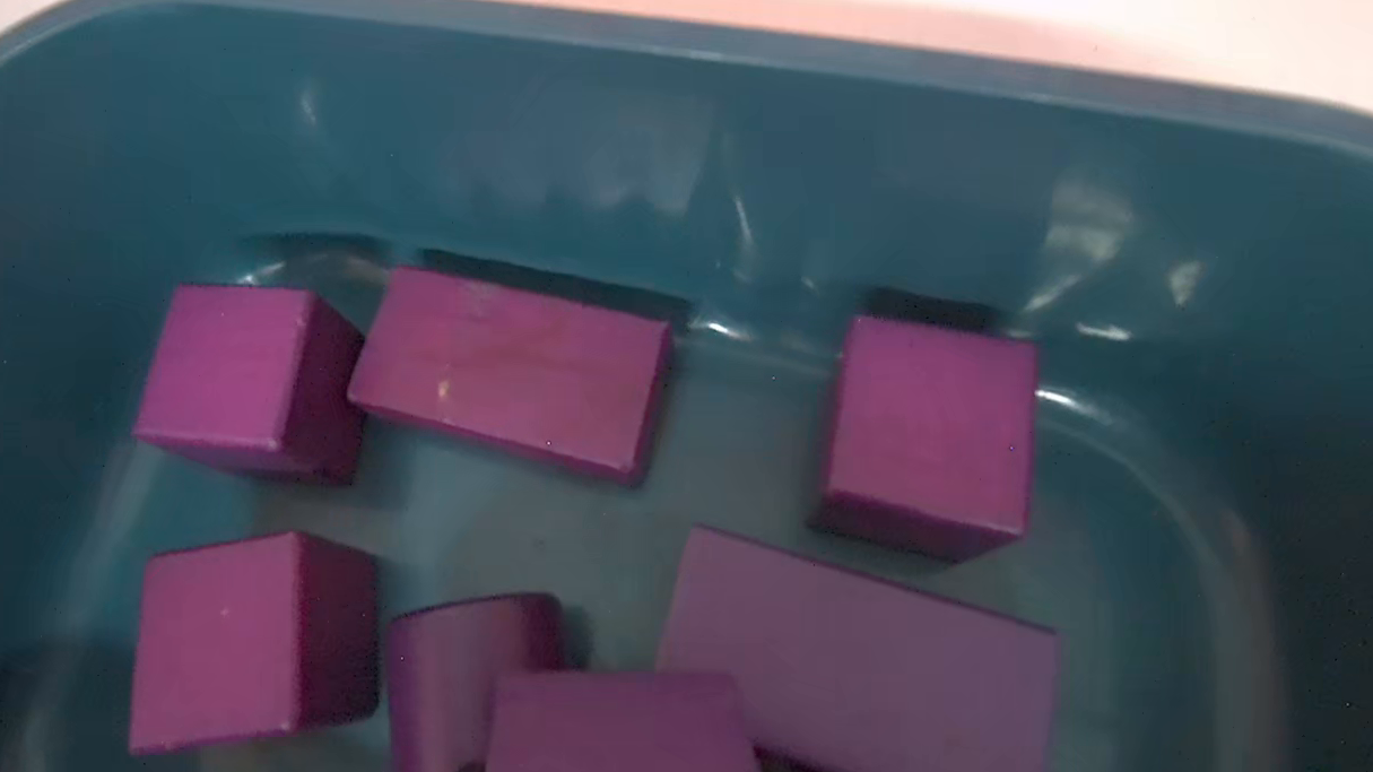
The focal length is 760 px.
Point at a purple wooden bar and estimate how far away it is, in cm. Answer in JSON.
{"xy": [892, 683], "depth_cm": 12.3}
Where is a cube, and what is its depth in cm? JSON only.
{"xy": [243, 396], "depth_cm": 14.0}
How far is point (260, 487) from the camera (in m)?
0.166
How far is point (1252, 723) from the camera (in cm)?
12.4
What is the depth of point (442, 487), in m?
0.159
